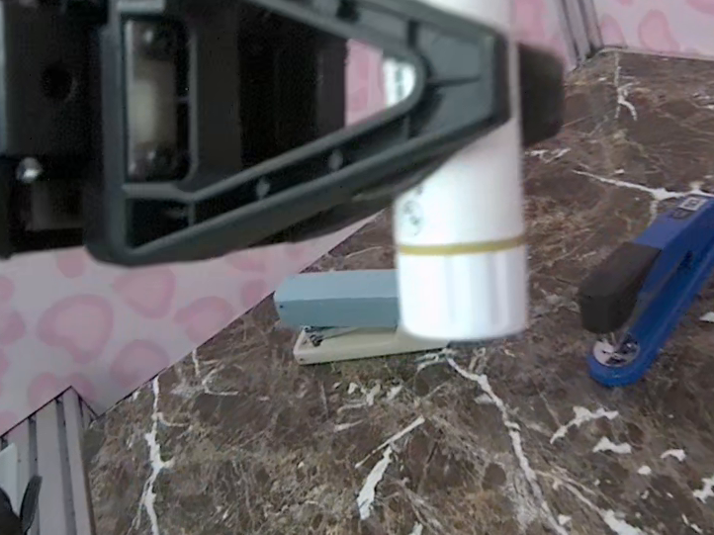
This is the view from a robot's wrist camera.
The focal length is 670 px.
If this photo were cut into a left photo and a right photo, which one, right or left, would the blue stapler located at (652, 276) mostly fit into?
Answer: Right
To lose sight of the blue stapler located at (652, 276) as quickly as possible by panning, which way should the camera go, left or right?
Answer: Left
